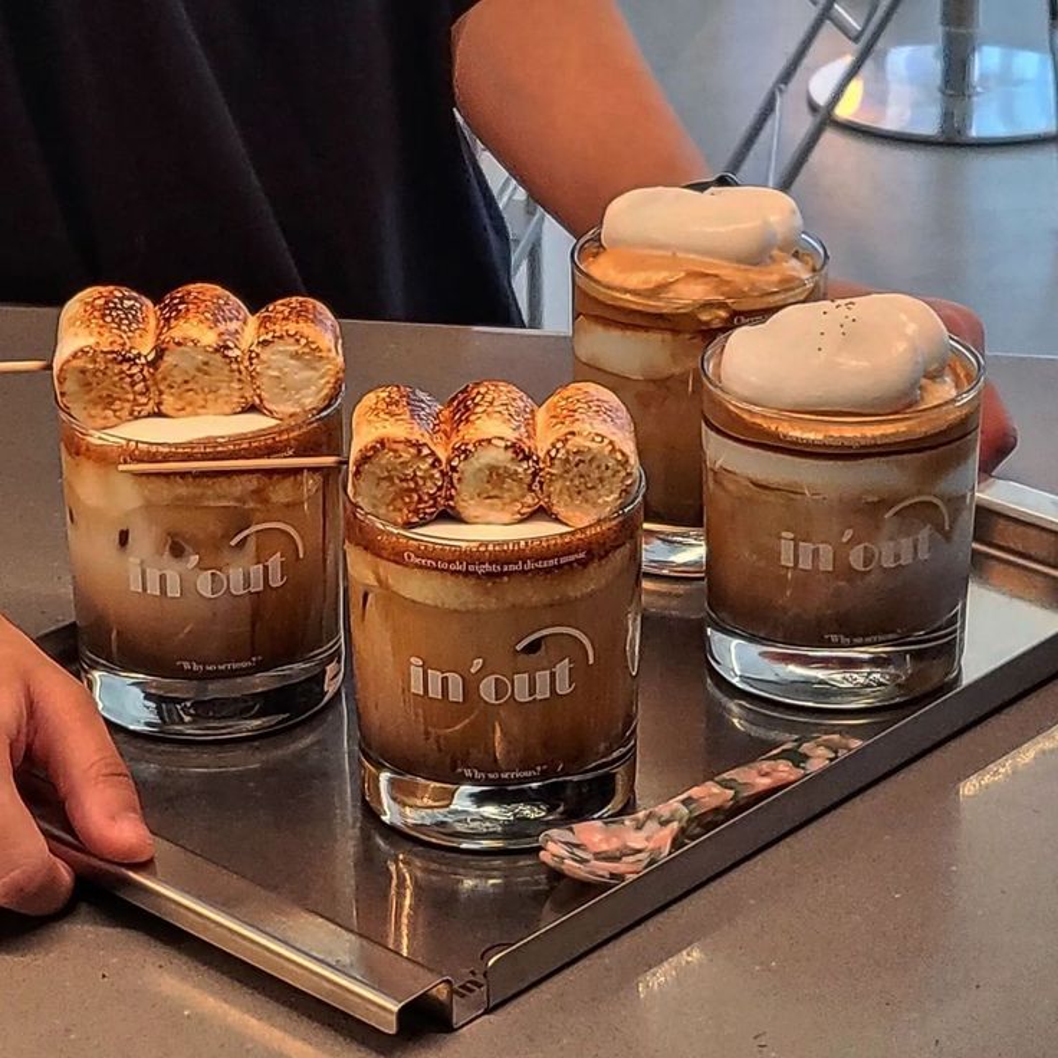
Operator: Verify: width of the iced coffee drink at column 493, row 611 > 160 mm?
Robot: nope
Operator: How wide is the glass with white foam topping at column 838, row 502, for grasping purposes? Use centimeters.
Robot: 7.6 cm
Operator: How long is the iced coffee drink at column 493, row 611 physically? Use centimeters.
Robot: 12.3 cm
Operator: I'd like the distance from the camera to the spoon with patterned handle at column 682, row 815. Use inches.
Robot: 33.3 in
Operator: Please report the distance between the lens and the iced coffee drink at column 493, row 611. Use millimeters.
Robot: 813 mm
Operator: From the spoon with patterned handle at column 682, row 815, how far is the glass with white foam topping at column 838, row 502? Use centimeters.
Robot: 10.3 cm
